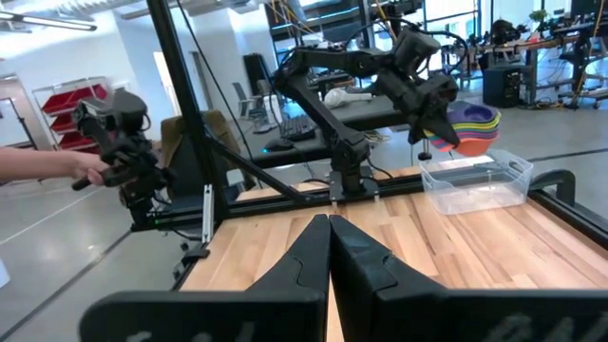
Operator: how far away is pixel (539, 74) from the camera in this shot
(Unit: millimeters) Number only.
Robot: 4972
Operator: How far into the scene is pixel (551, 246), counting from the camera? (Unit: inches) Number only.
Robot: 20.0
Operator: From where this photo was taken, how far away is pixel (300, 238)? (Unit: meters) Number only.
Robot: 0.084
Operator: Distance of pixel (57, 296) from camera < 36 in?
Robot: Nope.
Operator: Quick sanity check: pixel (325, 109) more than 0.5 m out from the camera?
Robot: Yep.
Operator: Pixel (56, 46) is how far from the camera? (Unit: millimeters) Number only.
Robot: 4895
